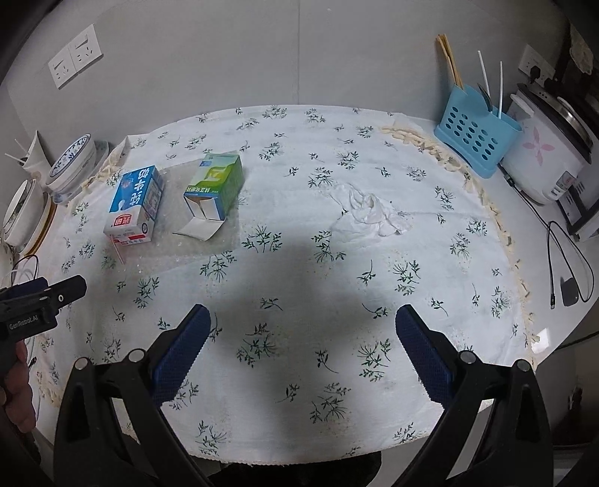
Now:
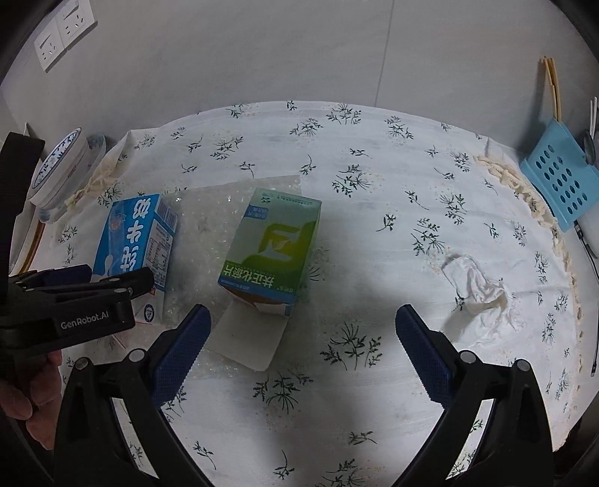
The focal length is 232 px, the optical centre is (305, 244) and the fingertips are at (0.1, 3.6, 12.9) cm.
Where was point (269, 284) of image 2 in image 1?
[207, 190]
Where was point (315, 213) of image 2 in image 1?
[234, 159]
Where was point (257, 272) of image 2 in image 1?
[202, 187]
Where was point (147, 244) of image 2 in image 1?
[146, 192]
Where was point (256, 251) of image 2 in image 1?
[203, 179]
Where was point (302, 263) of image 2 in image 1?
[225, 181]
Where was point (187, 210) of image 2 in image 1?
[170, 178]
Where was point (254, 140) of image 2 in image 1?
[213, 135]
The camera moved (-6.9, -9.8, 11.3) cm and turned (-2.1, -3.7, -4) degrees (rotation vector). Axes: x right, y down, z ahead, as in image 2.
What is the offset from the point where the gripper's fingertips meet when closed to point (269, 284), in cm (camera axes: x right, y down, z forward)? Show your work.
Match in image 1: (207, 190)
Lens distortion: too large to triangulate
Depth by eye ≈ 12.9 cm
Right of the camera = (x − centre x) × depth ÷ focal length = (269 − 305) × 12.9 ÷ 232 = -2.0 cm
Down from the camera = (y − centre y) × depth ÷ focal length = (284 − 244) × 12.9 ÷ 232 = 2.2 cm
Offset = (right, down, depth) − fingertips = (-2.0, 2.2, 12.9) − (0.1, 3.6, 12.9) = (-2.1, -1.4, 0.0) cm
Is that point where the fingertips would close? maybe
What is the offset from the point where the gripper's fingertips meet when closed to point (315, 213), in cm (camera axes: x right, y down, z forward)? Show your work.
Match in image 1: (234, 159)
Lens distortion: too large to triangulate
Depth by eye ≈ 15.0 cm
Right of the camera = (x − centre x) × depth ÷ focal length = (315 − 305) × 15.0 ÷ 232 = 0.6 cm
Down from the camera = (y − centre y) × depth ÷ focal length = (213 − 244) × 15.0 ÷ 232 = -2.0 cm
Offset = (right, down, depth) − fingertips = (0.6, -2.0, 15.0) − (0.1, 3.6, 12.9) = (0.5, -5.6, 2.1) cm
Is that point where the fingertips would close? no
